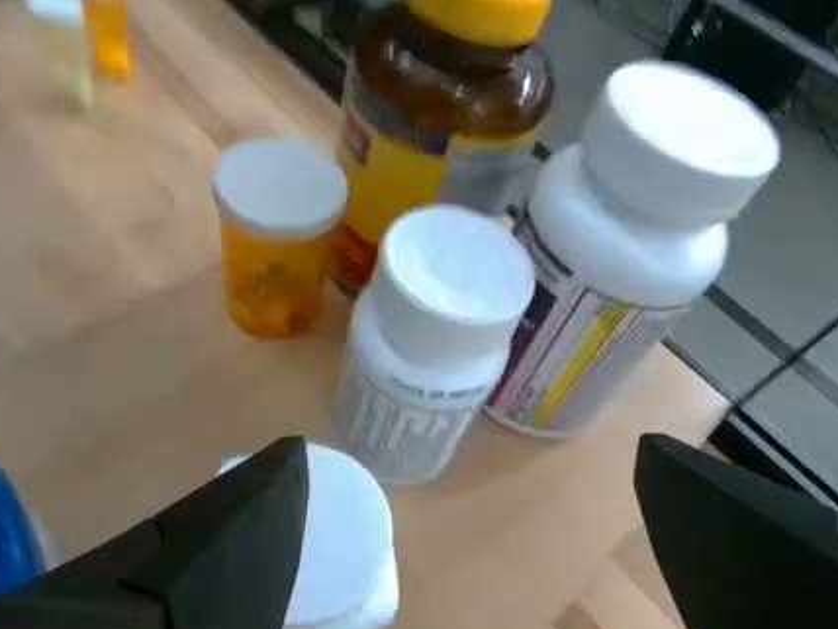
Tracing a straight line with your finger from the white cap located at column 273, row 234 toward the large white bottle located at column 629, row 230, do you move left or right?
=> Right
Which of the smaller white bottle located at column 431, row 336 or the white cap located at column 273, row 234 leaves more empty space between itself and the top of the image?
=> The smaller white bottle
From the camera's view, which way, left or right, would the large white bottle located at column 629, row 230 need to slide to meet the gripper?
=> Left
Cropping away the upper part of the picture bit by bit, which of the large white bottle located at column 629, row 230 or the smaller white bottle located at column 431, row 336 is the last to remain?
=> The smaller white bottle
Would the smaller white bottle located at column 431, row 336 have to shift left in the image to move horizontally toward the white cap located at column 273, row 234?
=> Yes
